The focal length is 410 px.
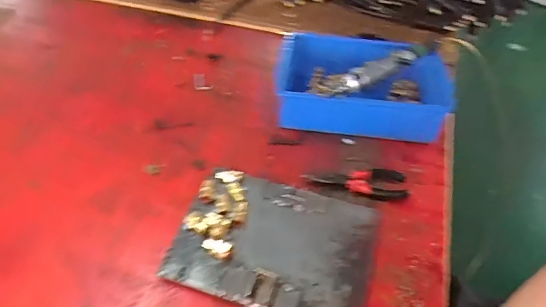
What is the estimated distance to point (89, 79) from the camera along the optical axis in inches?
35.96

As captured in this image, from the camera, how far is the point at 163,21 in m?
0.989

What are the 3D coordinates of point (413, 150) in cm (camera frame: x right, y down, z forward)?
(24.4, -0.5, 71.7)

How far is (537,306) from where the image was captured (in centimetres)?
40.8

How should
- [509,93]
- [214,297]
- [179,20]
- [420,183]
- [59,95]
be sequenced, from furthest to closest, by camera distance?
[509,93] > [179,20] > [59,95] > [420,183] > [214,297]

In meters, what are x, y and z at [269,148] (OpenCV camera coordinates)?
(-0.005, -0.008, 0.698)

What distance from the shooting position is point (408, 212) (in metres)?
0.613

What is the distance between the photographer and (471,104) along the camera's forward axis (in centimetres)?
196.8

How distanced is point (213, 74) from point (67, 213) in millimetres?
379

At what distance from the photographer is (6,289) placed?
500 mm

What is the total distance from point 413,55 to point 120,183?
21.39 inches

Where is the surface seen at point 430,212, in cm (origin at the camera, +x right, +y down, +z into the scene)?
(23.5, 8.7, 61.7)

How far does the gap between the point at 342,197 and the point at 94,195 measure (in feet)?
1.232

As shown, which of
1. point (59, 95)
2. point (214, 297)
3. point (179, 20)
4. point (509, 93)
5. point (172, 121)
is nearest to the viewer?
point (214, 297)

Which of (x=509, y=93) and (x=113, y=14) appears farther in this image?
(x=509, y=93)

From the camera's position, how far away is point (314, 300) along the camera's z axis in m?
0.499

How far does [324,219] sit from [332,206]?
0.093 feet

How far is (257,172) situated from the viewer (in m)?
0.665

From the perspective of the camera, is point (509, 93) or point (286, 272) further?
point (509, 93)

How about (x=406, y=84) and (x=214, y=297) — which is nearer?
(x=214, y=297)

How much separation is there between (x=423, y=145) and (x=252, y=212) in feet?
1.087

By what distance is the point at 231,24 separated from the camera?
3.267ft

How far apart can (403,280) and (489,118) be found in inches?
69.23
